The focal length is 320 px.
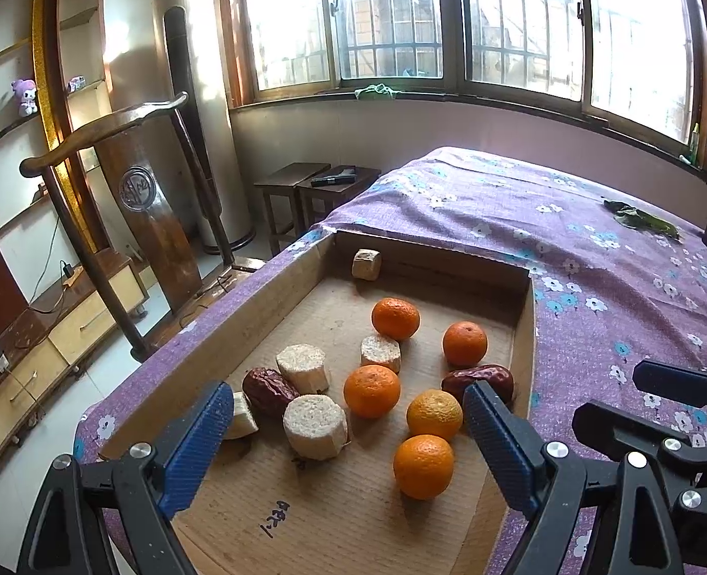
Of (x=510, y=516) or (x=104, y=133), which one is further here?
(x=104, y=133)

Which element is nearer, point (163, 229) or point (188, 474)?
point (188, 474)

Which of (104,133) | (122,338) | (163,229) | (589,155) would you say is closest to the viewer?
(104,133)

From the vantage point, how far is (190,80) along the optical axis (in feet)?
4.119

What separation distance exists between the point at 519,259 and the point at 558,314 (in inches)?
3.59

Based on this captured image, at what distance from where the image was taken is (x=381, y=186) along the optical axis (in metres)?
0.489

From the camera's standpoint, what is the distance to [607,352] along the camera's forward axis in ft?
0.699

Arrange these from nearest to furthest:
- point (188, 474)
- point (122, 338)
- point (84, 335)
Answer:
point (188, 474), point (84, 335), point (122, 338)

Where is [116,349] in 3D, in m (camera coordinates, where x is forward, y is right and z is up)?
(1.249, -1.210, -0.305)

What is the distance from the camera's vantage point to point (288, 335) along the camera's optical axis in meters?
0.258

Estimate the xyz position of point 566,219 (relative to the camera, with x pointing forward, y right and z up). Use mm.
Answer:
(417, 344, 112)

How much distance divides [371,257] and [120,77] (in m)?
1.934

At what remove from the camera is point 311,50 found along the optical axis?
1.477 meters

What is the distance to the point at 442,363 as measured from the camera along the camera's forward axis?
0.736 feet

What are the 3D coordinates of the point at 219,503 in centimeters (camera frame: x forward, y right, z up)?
(14.1, -7.9, -12.6)

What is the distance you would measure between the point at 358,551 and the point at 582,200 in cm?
65.8

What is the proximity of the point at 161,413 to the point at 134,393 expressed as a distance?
0.068 m

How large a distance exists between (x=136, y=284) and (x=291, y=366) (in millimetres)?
1600

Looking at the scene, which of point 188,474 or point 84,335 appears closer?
point 188,474

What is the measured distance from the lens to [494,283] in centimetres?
27.3

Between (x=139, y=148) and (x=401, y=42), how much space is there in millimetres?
1416

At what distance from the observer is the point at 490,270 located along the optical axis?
0.886 feet

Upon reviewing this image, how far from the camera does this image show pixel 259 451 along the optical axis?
0.561 feet
